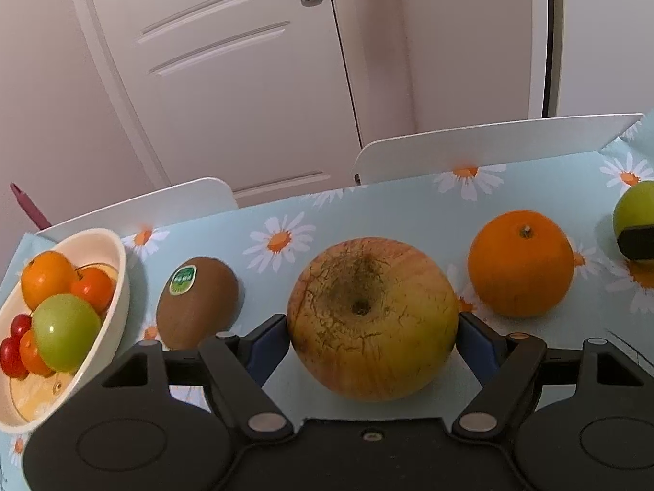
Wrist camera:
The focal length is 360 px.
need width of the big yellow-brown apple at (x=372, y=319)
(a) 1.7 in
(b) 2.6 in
b
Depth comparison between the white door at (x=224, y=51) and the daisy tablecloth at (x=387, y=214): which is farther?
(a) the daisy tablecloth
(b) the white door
b
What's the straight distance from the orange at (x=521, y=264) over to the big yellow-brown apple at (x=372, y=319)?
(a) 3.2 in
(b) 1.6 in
a
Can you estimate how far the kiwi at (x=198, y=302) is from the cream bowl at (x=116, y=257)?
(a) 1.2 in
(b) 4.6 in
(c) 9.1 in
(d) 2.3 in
b
